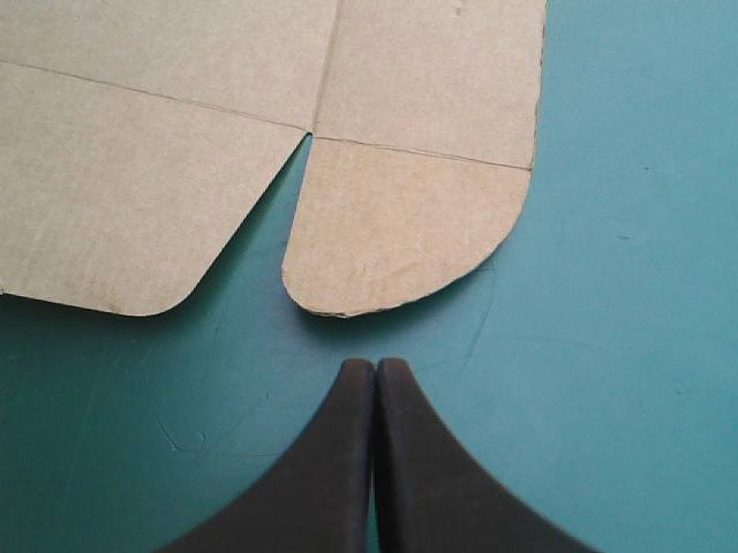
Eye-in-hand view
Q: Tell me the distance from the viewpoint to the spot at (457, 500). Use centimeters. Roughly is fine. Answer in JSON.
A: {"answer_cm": 7}
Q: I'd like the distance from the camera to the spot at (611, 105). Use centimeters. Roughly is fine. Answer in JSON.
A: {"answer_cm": 25}
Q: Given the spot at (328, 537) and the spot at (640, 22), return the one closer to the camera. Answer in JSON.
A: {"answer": "spot at (328, 537)"}
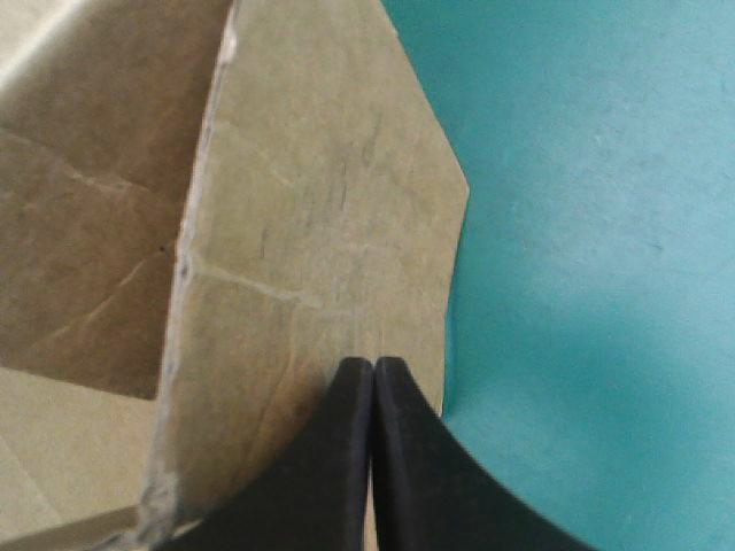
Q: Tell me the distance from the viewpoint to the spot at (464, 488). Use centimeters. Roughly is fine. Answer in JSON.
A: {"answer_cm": 7}
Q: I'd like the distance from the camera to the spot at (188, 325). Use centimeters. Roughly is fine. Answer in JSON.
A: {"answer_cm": 9}
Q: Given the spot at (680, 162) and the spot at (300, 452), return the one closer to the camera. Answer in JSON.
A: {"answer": "spot at (300, 452)"}
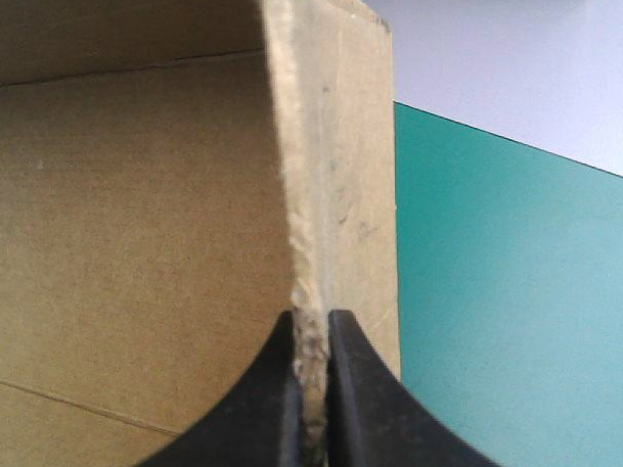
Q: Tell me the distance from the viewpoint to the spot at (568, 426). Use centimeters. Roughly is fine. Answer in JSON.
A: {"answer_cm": 41}
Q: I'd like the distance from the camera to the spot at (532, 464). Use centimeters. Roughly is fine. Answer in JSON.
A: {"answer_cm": 40}
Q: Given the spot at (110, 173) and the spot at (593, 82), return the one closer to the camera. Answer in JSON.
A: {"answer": "spot at (110, 173)"}
